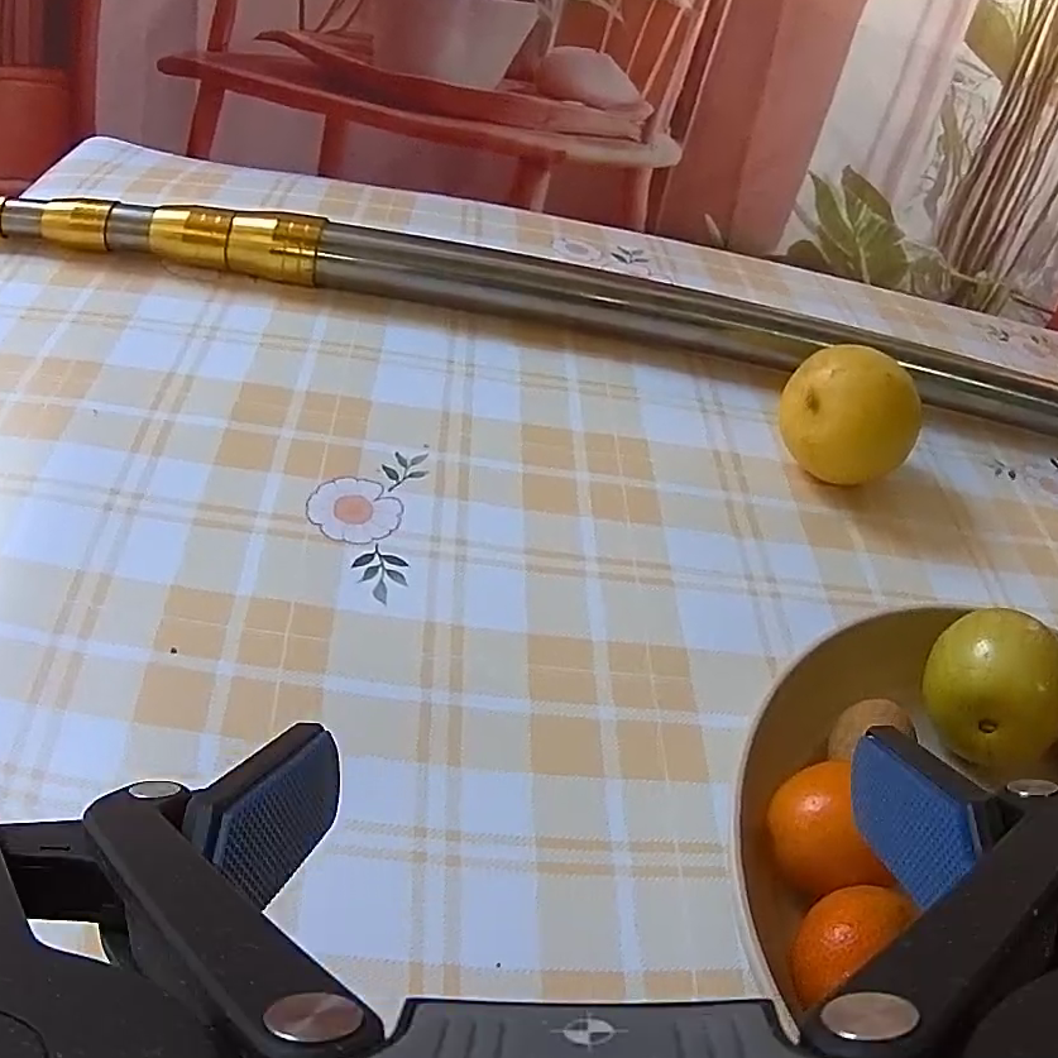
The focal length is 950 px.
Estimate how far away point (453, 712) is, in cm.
25.1
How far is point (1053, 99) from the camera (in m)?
0.712
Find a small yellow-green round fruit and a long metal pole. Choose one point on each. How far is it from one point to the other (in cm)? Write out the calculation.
Small yellow-green round fruit: at (850, 416), depth ~ 34.2 cm
Long metal pole: at (302, 250), depth ~ 38.1 cm
Offset across the image ~ 23.1 cm
Depth offset = 38.1 - 34.2 = 3.9 cm
Straight-line distance = sqrt(offset across the image**2 + depth offset**2) = sqrt(23.1**2 + 3.9**2) = 23.4 cm
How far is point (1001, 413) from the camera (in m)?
0.440
